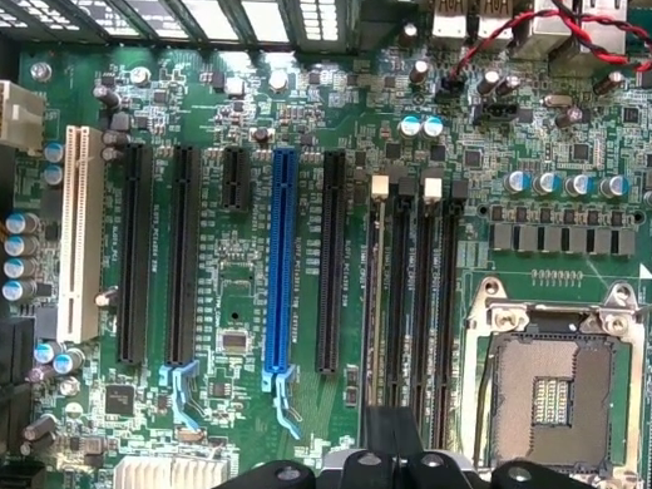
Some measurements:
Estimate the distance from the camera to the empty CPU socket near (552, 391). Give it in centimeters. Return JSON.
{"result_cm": 20.5}
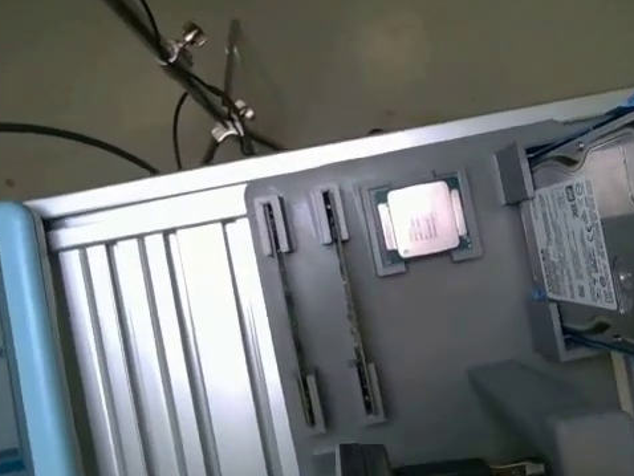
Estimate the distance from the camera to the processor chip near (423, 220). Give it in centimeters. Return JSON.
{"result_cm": 31.6}
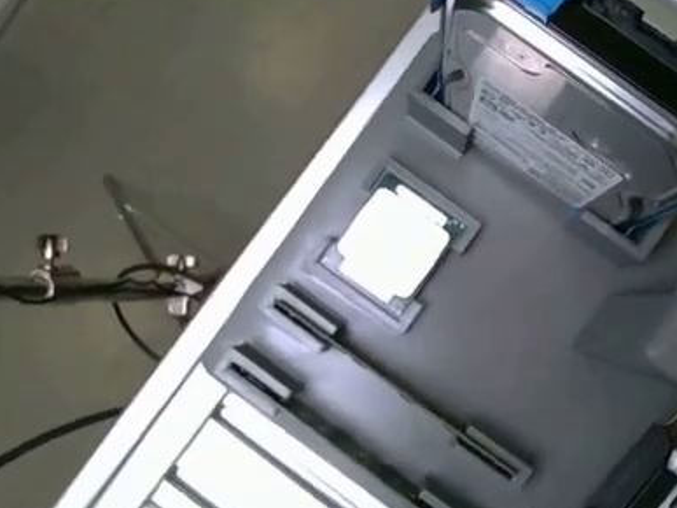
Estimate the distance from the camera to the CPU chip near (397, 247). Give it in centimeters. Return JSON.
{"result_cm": 32.3}
